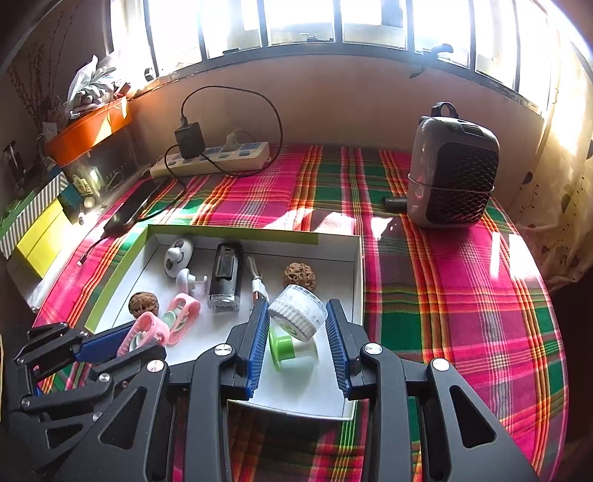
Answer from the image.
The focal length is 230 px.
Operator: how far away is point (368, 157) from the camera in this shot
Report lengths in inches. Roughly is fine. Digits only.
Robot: 15
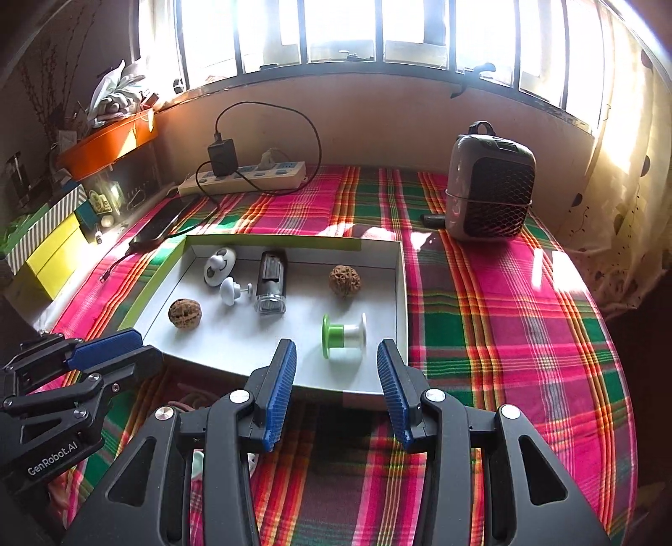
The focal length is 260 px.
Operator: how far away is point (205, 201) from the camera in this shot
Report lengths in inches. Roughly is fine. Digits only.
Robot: 16
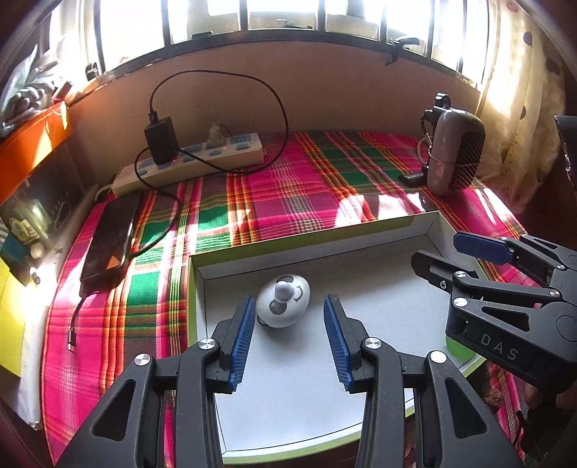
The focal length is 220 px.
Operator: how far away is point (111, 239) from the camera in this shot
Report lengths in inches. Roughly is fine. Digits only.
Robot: 8
